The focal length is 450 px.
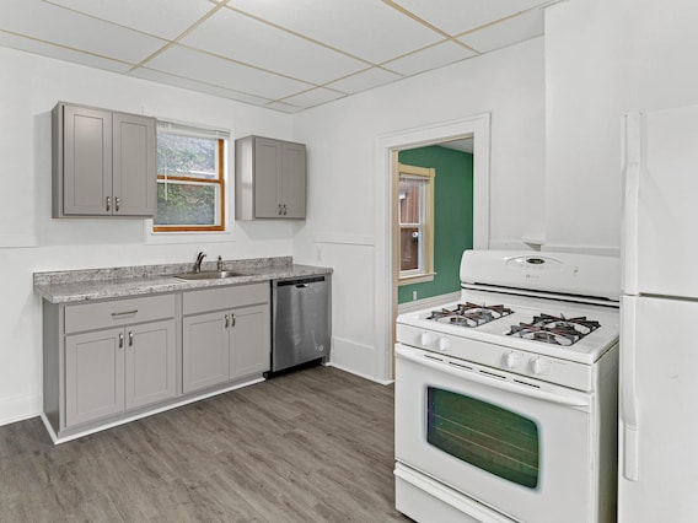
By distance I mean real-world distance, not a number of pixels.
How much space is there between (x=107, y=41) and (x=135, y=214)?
119 centimetres

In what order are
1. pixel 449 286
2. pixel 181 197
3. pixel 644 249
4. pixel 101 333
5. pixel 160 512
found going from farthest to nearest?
1. pixel 449 286
2. pixel 181 197
3. pixel 101 333
4. pixel 160 512
5. pixel 644 249

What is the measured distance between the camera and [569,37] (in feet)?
8.23

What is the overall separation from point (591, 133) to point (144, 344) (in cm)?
311

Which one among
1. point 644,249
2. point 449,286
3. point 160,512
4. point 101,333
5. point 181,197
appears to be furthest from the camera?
point 449,286

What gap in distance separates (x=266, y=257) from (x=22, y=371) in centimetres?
224

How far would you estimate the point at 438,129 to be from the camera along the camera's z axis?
351 centimetres

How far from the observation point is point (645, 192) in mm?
1470

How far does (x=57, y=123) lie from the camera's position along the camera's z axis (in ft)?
10.0

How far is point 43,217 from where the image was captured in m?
3.20

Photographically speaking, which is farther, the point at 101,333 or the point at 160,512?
the point at 101,333

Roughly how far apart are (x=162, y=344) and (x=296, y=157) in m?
2.23

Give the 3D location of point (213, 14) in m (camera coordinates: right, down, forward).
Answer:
(-0.79, -1.43, 2.57)

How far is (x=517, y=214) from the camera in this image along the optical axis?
3.07 meters

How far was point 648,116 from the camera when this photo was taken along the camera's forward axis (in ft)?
4.81

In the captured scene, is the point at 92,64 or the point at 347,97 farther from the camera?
the point at 347,97

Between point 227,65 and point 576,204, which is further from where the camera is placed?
point 227,65

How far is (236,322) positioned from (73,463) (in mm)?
1471

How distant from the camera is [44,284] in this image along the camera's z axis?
3.19 meters

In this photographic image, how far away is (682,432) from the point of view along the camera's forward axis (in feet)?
4.72

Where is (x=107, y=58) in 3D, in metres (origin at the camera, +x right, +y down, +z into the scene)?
(-1.76, -1.48, 3.20)

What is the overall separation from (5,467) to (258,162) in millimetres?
2905

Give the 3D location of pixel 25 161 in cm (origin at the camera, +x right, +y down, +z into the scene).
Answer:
(-231, -71, 311)
